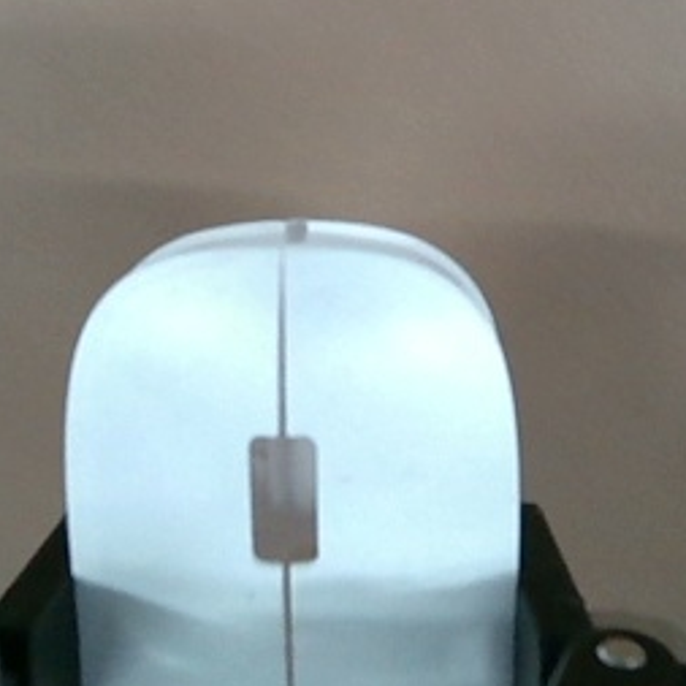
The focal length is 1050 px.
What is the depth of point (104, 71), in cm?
19.5
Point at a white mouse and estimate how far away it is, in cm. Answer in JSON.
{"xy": [294, 448], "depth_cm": 12.2}
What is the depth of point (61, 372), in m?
0.20
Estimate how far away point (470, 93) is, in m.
0.19
